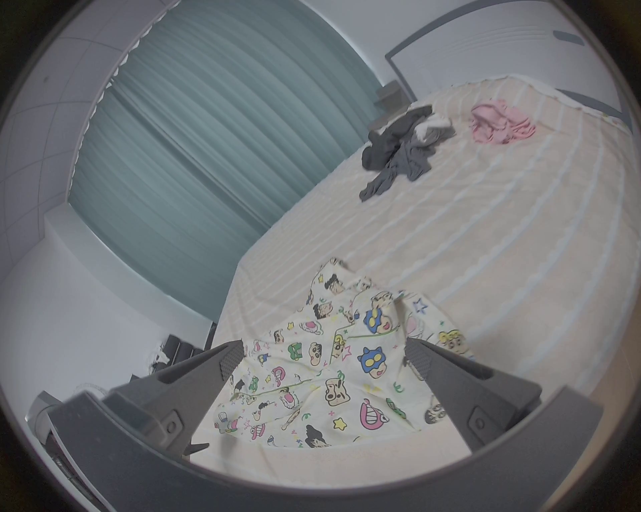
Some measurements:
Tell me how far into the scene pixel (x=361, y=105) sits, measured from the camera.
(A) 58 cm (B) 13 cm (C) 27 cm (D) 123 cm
D
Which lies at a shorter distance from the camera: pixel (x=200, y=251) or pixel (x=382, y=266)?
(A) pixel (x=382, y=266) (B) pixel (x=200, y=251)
A
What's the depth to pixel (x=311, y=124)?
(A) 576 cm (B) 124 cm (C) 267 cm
B
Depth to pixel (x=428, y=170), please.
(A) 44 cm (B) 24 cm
A
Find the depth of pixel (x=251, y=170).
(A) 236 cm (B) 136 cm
B
